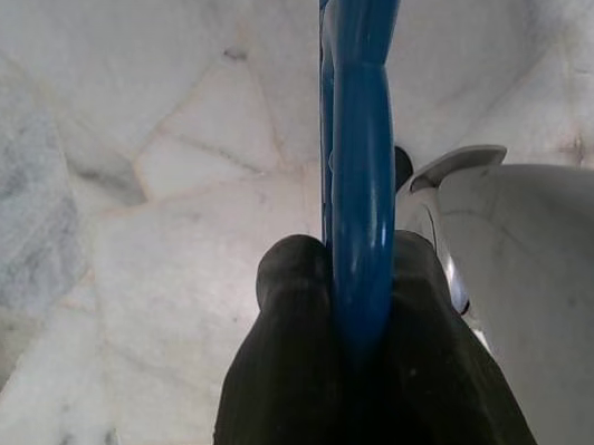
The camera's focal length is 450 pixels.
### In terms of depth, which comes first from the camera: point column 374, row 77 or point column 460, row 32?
point column 374, row 77

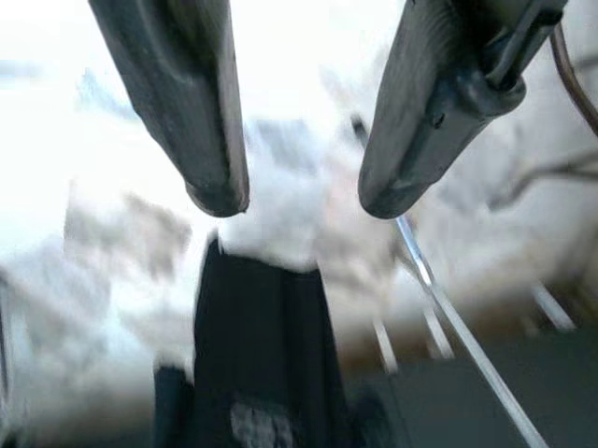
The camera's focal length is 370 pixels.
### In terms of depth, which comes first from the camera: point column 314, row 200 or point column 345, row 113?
point column 345, row 113

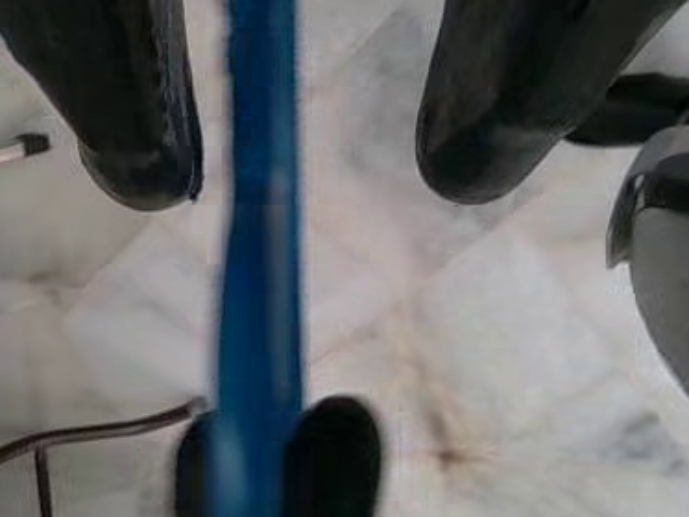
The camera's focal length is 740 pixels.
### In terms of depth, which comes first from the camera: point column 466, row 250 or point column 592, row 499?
point column 466, row 250

